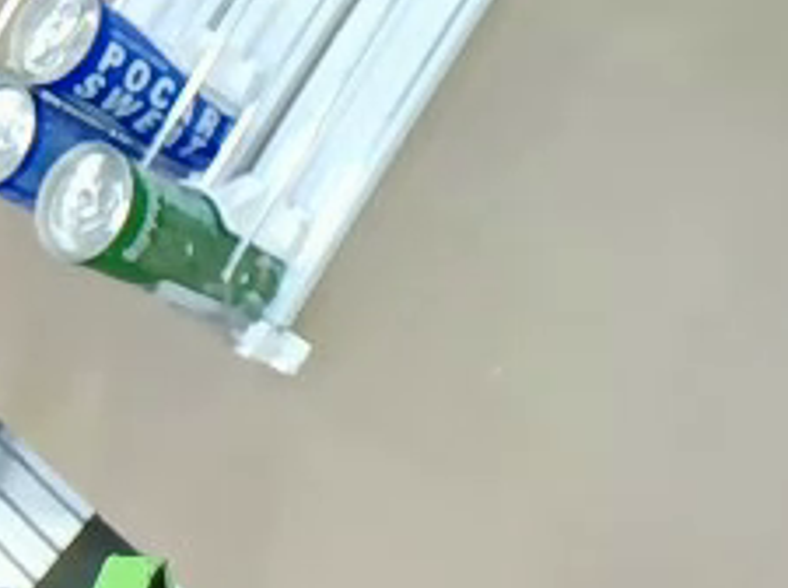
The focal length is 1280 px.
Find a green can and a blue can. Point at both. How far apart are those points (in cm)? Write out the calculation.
Green can: at (141, 229), depth ≈ 51.7 cm
Blue can: at (8, 141), depth ≈ 54.0 cm
Difference in the image plane ≈ 8.2 cm
Depth difference = 54.0 - 51.7 = 2.3 cm
Distance = sqrt(difference in the image plane^2 + depth difference^2) = sqrt(8.2^2 + 2.3^2) = 8.5 cm
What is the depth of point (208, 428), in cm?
62.7
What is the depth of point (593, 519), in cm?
55.1
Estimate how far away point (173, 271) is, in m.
0.550
